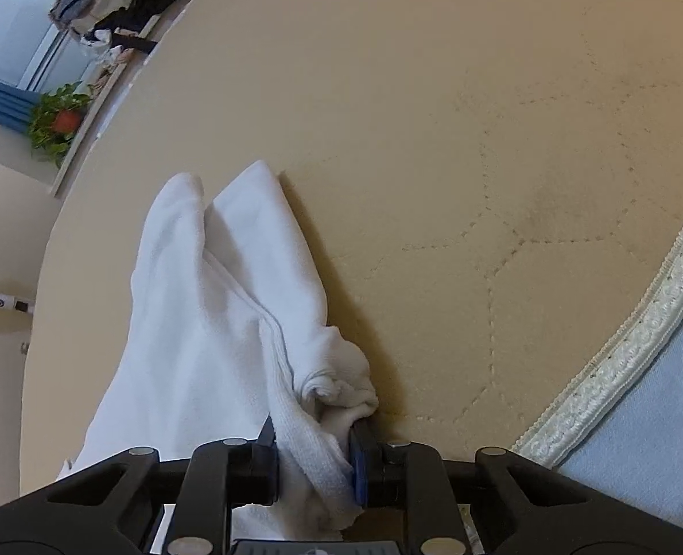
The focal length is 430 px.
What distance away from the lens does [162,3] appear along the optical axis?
5.298 ft

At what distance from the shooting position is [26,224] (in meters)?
1.758

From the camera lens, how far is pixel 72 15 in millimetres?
1548

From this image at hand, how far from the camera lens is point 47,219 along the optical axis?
1.824m

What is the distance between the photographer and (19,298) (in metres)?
1.861

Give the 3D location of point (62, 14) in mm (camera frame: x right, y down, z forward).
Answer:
(-1378, -1416, 1522)

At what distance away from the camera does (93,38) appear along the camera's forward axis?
5.433ft

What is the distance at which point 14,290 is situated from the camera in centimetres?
183.1

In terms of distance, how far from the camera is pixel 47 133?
1.924m

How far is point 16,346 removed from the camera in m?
1.870
